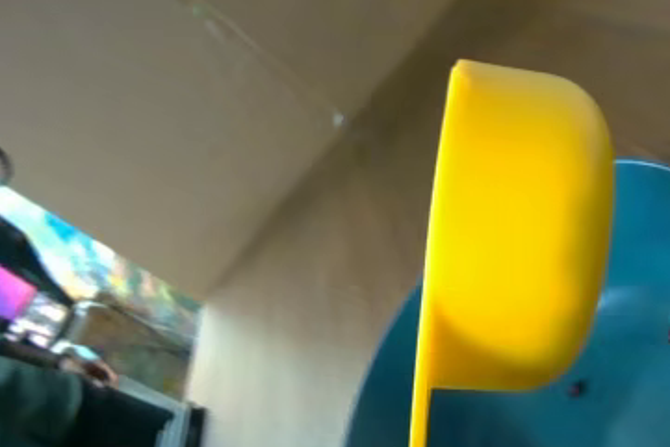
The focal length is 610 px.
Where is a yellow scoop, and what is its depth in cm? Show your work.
Position in the image: (518, 229)
Opposite edges: (426, 277), (597, 299)
Apparent span = sqrt((597 - 426)^2 + (299 - 277)^2) = 172 px
Actual span: about 2.9 cm
Depth = focal length * actual span / apparent span = 610 * 2.9 / 172 = 10.3 cm
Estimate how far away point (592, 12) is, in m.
0.539
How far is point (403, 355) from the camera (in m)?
0.262
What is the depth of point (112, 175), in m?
0.922
